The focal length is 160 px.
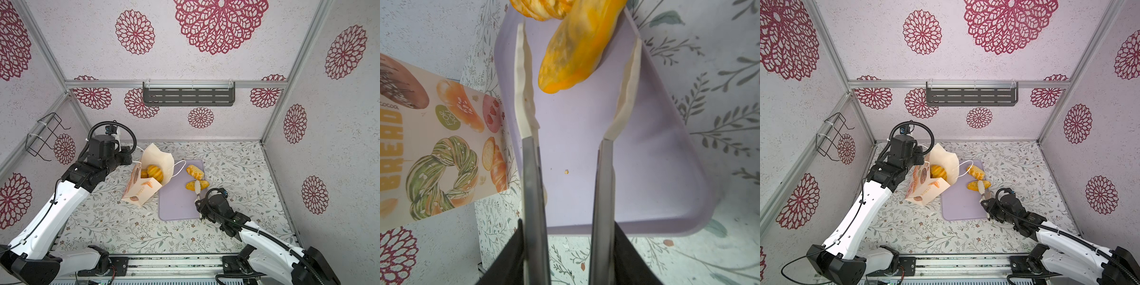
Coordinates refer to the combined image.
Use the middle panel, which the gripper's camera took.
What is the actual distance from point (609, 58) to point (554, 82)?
0.063 metres

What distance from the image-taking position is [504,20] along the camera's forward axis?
12.78 inches

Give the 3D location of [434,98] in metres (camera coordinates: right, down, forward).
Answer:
(-0.192, -0.059, 0.224)

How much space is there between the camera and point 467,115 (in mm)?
275

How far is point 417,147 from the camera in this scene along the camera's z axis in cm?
18.4

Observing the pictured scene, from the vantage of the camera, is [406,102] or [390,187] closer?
[390,187]

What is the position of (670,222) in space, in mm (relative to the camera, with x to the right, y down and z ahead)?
(83, 61, 133)

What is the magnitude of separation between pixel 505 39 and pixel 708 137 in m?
0.385

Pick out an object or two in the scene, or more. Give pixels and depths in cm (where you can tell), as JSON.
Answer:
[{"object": "smooth oval loaf", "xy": [580, 49], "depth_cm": 14.2}, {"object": "lilac tray", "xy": [616, 161]}]

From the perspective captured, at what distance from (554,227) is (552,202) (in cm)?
3.6

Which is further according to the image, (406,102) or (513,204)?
(513,204)

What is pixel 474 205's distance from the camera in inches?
26.73

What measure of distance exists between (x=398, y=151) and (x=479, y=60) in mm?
408

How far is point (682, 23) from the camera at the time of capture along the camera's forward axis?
4.75 inches

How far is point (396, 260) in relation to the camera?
0.507 meters

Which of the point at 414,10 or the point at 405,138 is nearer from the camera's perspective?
the point at 405,138

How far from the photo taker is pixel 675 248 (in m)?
0.136

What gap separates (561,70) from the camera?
0.534 ft
